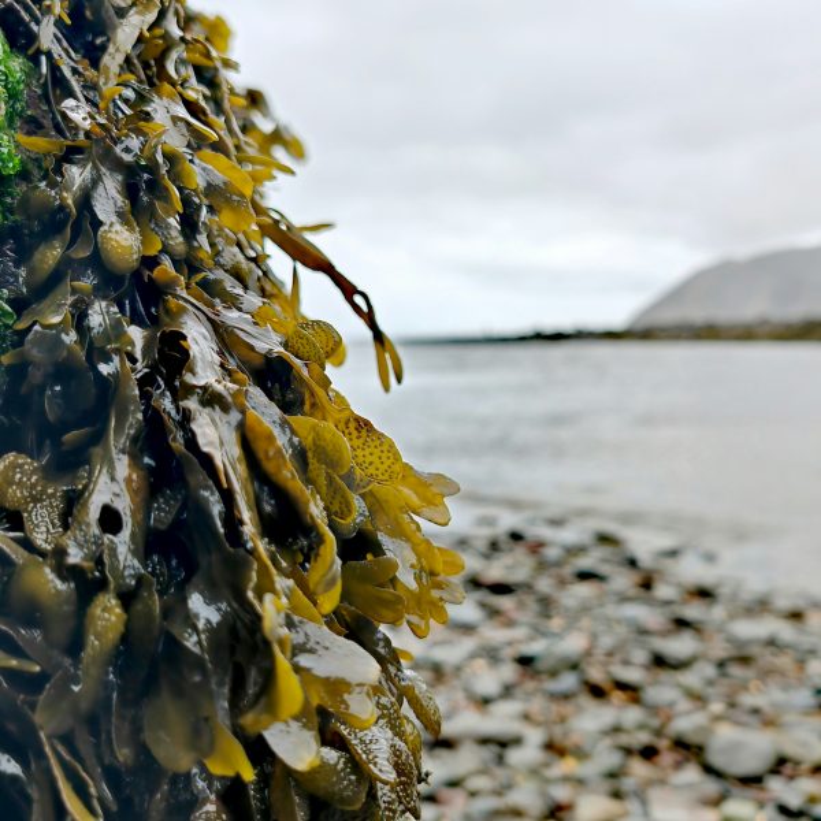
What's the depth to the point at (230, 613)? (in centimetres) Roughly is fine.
roughly 88 centimetres
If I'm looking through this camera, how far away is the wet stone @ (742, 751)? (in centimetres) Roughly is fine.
roughly 171 centimetres
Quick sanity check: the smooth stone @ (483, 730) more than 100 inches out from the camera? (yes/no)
no
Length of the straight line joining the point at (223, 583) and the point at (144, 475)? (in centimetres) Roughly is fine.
roughly 9 centimetres
